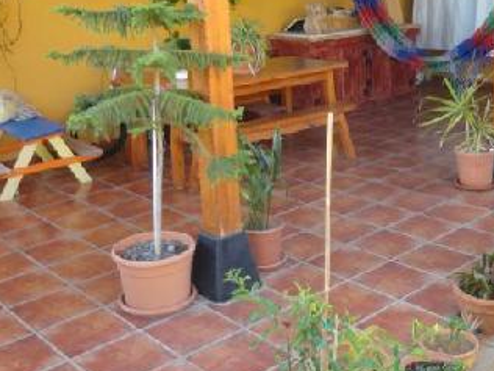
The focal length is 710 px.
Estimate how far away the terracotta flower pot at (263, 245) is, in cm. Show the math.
Edges: (269, 227), (268, 270)
Physical span ~ 19.7 cm
Span in pixels = sqrt((269 - 268)**2 + (270 - 227)**2) = 43 px
Distance = focal length * physical span / span in pixels = 710 * 19.7 / 43 = 325.3 cm
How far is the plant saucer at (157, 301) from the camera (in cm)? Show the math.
Edges: (118, 303), (194, 298)
Physical span ~ 30.8 cm
Span in pixels = sqrt((194 - 118)**2 + (303 - 298)**2) = 76 px
Distance = focal length * physical span / span in pixels = 710 * 30.8 / 76 = 287.7 cm
